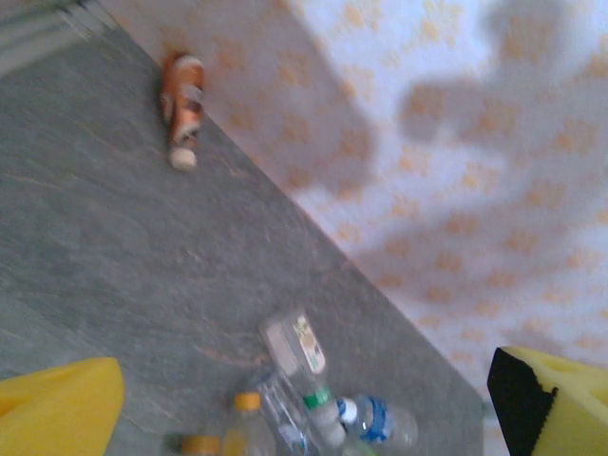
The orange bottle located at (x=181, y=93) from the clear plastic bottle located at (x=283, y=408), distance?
It comes to 45.4 centimeters.
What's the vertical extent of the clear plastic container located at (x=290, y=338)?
It's 6.0 centimeters tall.
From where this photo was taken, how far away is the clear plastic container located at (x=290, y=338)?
About 50.4 centimeters.
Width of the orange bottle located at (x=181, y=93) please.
Best guess: 5.5 centimeters.
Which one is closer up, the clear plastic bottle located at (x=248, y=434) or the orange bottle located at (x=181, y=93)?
The clear plastic bottle sits closer.
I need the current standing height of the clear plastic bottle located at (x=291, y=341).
Its top is 6.0 centimeters up.
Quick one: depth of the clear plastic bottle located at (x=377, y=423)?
Its depth is about 55.3 centimeters.
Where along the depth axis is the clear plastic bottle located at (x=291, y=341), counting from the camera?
The clear plastic bottle located at (x=291, y=341) sits about 50.3 centimeters away.
